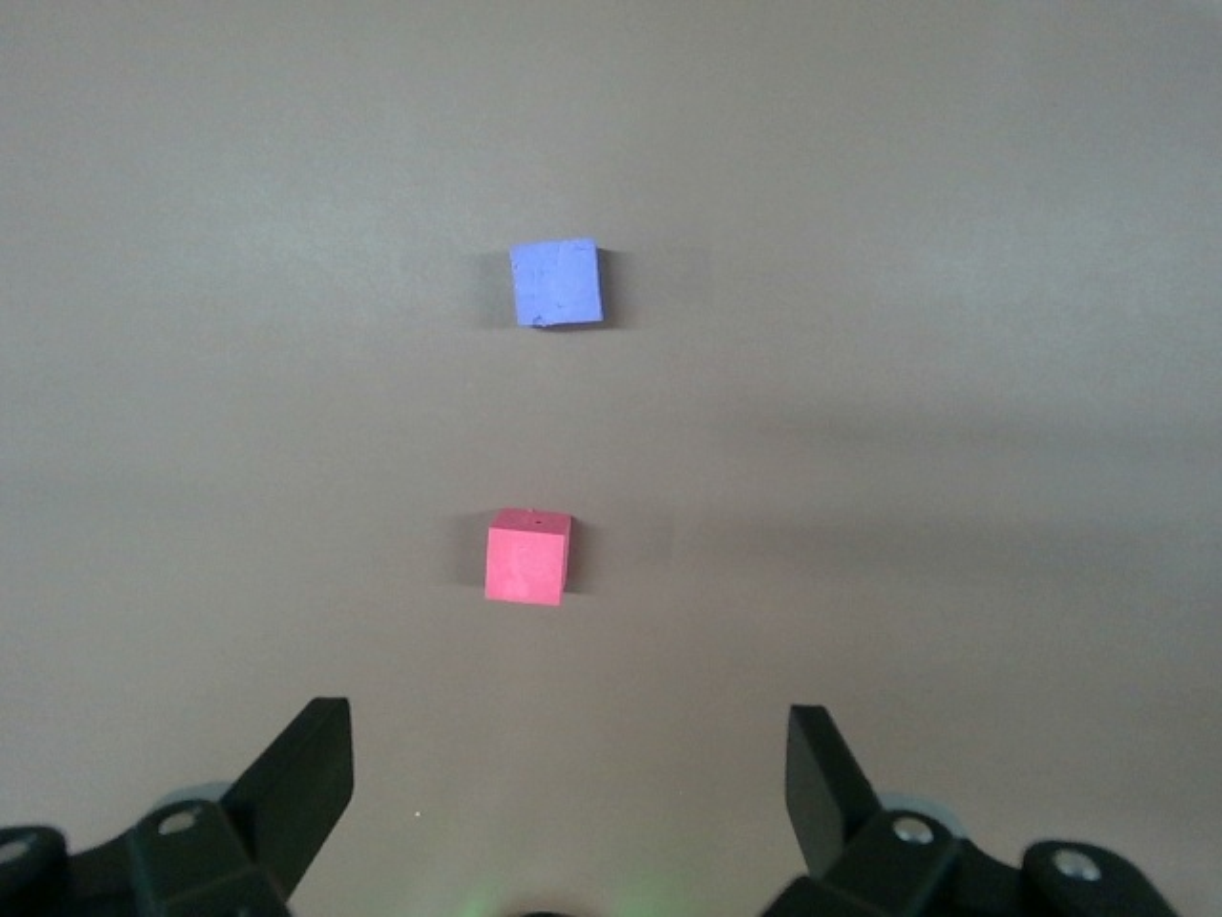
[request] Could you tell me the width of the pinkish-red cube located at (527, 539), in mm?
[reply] ~61 millimeters.
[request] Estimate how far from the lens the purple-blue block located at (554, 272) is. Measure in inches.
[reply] ~21.2 inches.
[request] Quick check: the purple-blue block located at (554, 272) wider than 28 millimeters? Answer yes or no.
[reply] Yes.
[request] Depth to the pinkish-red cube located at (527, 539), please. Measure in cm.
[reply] ~57.7 centimeters.
